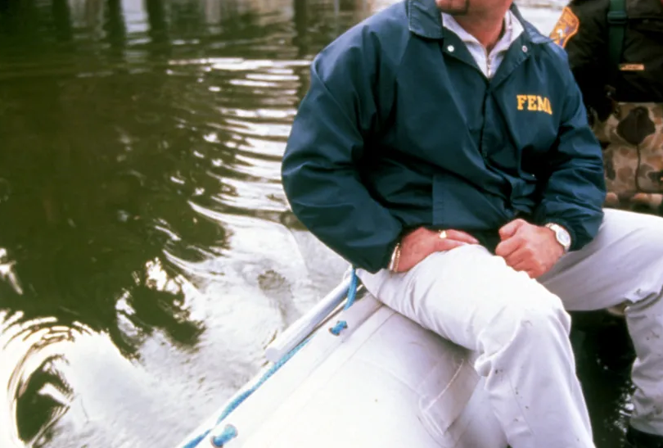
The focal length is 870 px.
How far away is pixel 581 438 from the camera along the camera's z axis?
7.00 ft

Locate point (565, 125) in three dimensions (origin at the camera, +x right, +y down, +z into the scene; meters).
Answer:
(0.77, -0.32, 2.84)

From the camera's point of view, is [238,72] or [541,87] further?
[238,72]

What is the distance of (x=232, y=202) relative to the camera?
638 cm

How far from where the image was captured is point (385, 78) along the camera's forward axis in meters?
2.50

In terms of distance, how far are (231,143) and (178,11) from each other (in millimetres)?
9242

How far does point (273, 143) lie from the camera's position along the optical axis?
7.82 m

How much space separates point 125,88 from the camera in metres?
9.75

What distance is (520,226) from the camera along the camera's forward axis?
2534 millimetres

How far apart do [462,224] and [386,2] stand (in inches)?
660

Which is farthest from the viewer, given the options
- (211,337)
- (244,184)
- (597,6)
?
(244,184)

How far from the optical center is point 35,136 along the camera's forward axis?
25.8 ft

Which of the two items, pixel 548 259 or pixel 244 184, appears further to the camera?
pixel 244 184

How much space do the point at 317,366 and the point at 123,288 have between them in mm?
2886

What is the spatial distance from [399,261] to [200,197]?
4.13 meters

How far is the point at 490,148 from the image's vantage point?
2643mm

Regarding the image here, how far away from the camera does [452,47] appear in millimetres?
2561

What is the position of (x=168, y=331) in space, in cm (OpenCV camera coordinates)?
(-84, 55, 454)

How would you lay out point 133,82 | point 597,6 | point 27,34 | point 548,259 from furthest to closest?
point 27,34 > point 133,82 > point 597,6 > point 548,259

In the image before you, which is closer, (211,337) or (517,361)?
(517,361)

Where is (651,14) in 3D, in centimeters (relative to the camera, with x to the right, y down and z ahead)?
(126, -83, 338)

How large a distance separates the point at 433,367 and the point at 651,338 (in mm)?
736

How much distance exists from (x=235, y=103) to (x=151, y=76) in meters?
1.65
